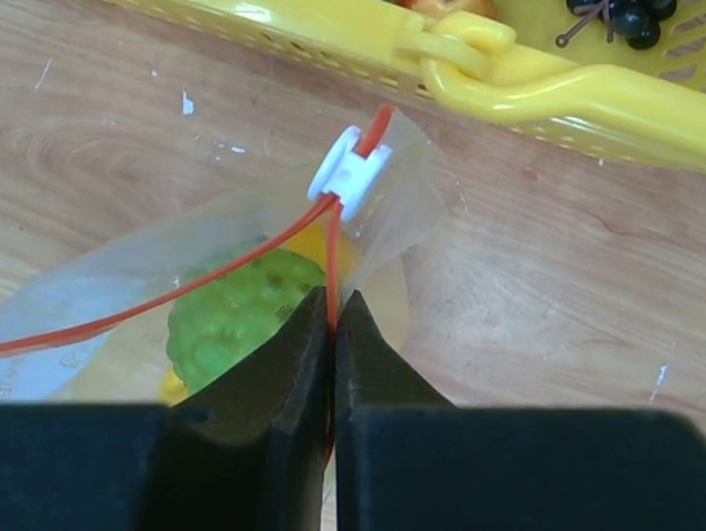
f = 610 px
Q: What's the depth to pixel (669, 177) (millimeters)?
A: 356 millimeters or so.
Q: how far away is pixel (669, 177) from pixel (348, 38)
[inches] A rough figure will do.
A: Straight line: 12 inches.
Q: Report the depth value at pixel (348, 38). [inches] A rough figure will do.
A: The camera is 5 inches from pixel (348, 38).
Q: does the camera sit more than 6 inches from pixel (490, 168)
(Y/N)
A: Y
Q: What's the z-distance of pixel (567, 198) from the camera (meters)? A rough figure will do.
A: I'd estimate 0.36 meters.
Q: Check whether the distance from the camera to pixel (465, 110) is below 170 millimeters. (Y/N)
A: Y
